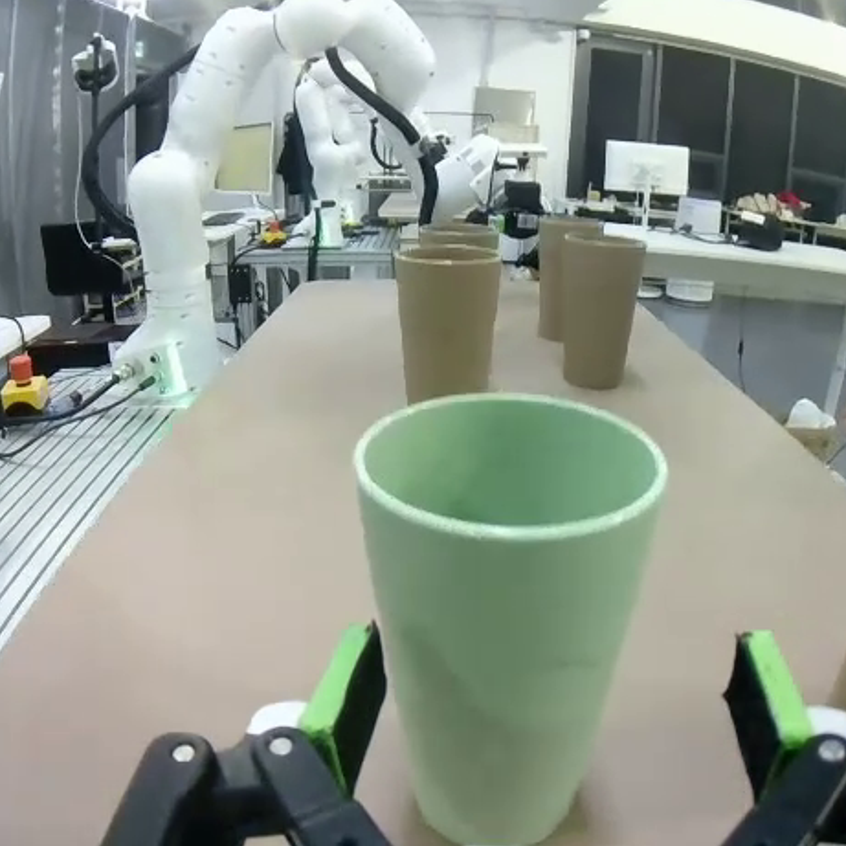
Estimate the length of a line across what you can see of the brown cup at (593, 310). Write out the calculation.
True size ~ 7.6 cm
Edge pixels: (562, 305), (633, 318)
Size in the image = sqrt((633 - 562)**2 + (318 - 305)**2) = 72 px
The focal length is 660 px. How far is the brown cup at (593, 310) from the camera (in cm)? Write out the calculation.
Distance = focal length * true size / size in the image = 660 * 7.6 / 72 = 69.7 cm
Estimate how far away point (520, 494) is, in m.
0.231
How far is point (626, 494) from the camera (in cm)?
20.4
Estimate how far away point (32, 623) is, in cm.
30.7
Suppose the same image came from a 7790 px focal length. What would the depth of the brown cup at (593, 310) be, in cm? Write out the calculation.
Distance = focal length * true size / size in the image = 7790 * 7.6 / 72 = 822.3 cm
